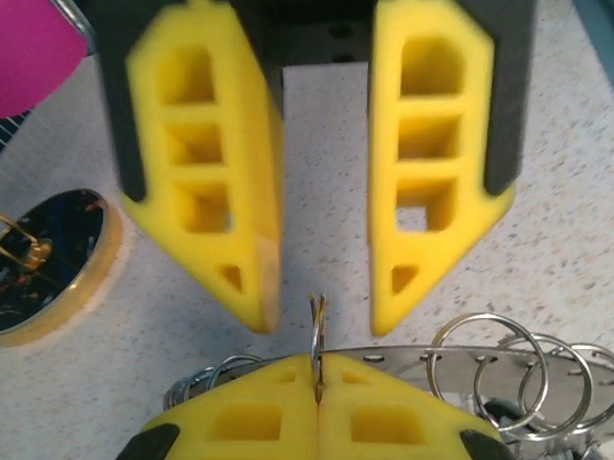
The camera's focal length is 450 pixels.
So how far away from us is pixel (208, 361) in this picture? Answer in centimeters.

~29.2 cm.

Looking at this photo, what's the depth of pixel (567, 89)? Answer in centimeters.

~30.6 cm.

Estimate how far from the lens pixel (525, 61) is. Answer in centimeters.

~7.1 cm.

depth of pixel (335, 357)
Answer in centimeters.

~8.9 cm.

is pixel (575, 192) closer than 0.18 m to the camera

No.

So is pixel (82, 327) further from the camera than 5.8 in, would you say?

Yes.

